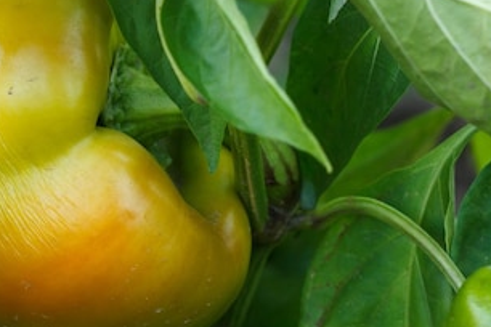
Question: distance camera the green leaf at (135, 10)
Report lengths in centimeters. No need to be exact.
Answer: 46

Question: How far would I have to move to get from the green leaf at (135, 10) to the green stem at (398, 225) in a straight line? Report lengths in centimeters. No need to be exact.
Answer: 8

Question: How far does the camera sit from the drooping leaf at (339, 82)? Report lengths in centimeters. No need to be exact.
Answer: 50

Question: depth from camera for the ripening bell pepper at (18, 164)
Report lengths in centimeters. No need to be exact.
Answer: 46

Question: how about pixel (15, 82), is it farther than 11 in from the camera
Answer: Yes.

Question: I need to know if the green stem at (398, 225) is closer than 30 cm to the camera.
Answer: No.

